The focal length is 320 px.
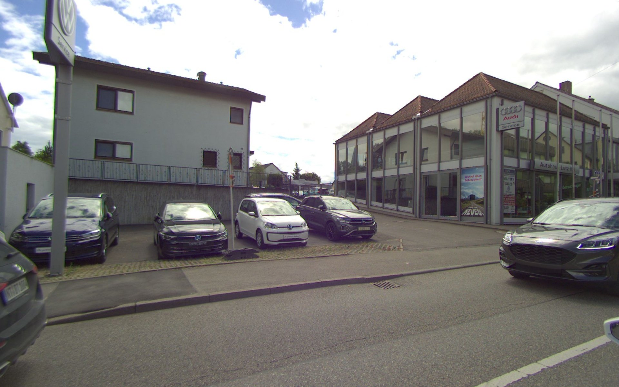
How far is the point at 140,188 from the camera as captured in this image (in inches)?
646

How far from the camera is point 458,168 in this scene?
58.9 feet

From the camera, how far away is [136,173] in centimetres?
1798

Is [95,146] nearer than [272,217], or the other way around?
[272,217]

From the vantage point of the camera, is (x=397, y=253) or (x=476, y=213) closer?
(x=397, y=253)

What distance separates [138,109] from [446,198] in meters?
24.7

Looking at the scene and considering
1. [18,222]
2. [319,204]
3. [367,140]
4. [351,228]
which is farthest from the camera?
[367,140]

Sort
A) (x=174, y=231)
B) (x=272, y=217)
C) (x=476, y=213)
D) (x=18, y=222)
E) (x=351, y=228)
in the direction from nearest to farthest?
1. (x=18, y=222)
2. (x=174, y=231)
3. (x=272, y=217)
4. (x=351, y=228)
5. (x=476, y=213)

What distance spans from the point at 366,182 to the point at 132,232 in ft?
57.5

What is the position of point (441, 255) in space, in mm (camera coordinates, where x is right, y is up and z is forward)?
(3340, -1475, 8164)

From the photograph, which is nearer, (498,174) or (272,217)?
(272,217)

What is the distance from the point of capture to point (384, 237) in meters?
11.0

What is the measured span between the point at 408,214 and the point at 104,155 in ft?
58.4

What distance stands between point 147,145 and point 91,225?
1180cm

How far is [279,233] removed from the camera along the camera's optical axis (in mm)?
9570

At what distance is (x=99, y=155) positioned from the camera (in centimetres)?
1713

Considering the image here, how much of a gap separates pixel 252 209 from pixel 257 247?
1.87 m

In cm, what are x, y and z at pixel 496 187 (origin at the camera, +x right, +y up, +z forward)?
(954, 43, 1646)

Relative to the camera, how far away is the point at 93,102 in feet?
56.2

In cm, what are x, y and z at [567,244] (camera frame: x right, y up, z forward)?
(435, -80, 541)

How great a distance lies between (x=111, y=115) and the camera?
17.4 meters

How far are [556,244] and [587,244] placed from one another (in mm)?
420

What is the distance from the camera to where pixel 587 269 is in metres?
5.21
